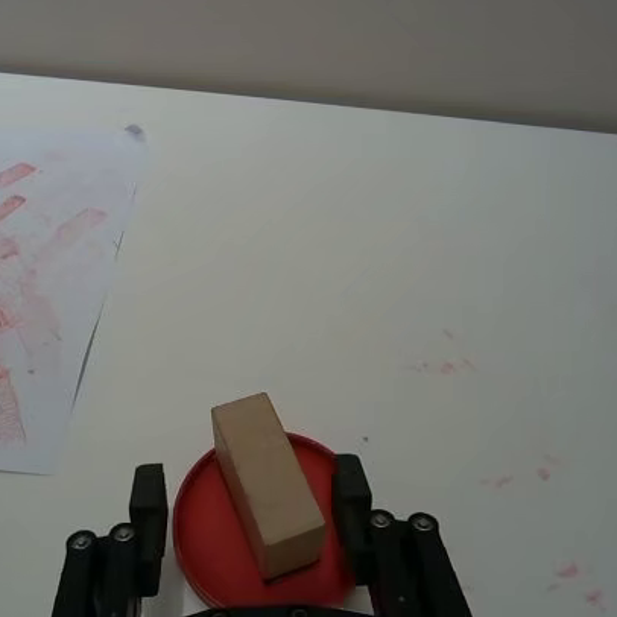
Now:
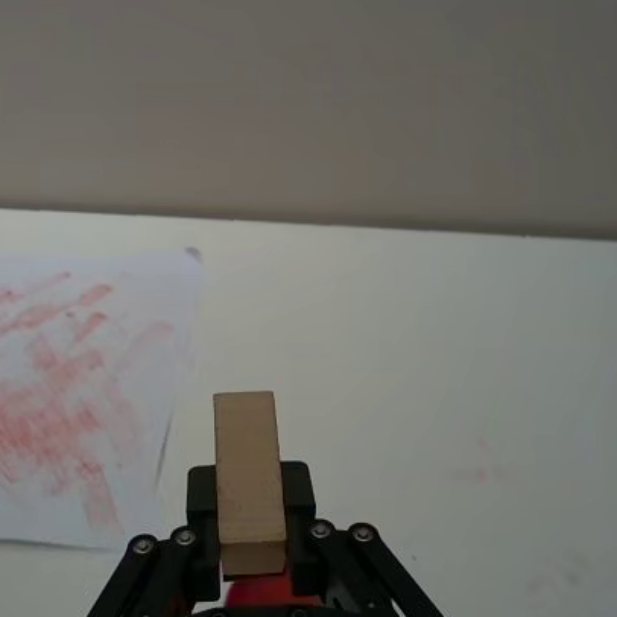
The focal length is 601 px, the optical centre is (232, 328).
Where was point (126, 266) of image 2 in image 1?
[54, 144]
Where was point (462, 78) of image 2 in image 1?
out of view
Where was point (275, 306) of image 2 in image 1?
[229, 196]
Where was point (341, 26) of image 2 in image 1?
out of view
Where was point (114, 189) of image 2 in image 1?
[44, 52]
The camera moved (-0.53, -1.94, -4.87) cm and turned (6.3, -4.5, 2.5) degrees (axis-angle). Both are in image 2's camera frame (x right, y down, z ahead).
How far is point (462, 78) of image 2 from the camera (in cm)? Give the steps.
Match in image 1: out of view, so can't triangulate
Depth ≈ 31.2 cm
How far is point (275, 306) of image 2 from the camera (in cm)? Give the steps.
Match in image 1: (229, 196)
Lens distortion: small
Without the rotation = (229, 196) rotated by (-6.3, 4.5, -2.5) degrees = (272, 263)
Disparity in y = 263 - 306 = -43 px
Pixels from centre = 263 - 328 = -65 px
Depth = (focal length · move down - pixels from centre · move ahead) / disparity = (601 · (-1.94) - (-65) · (-4.87)) / (-43) = (-1165.94 - 316.55) / (-43) = -1482.49 / (-43) = 34.5 cm
